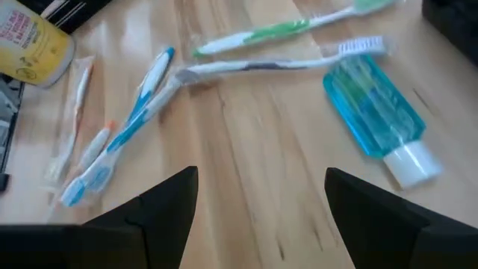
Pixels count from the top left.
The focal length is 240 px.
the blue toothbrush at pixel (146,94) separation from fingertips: 0.21 m.
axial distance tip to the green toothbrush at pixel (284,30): 0.15 m.
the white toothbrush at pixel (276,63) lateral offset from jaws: Right 0.02 m.
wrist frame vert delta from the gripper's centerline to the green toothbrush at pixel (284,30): Up 0.07 m.
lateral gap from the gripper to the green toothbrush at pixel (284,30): Right 0.03 m.
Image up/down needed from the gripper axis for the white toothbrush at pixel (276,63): Up.
